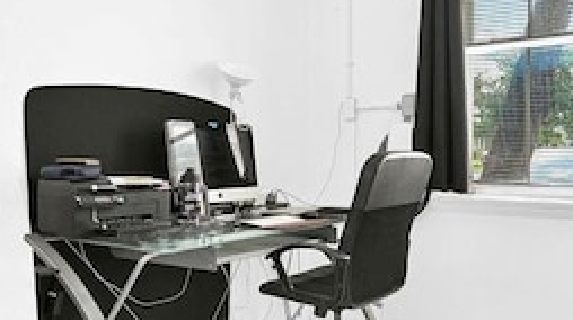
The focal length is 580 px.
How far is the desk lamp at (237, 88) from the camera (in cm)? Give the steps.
Edge pixels: (230, 62), (247, 123)
Physical size ~ 32.8 cm
Size in the image = sqrt((247 - 230)**2 + (123 - 62)**2) = 63 px
Distance = focal length * physical size / size in the image = 580 * 32.8 / 63 = 302.0 cm
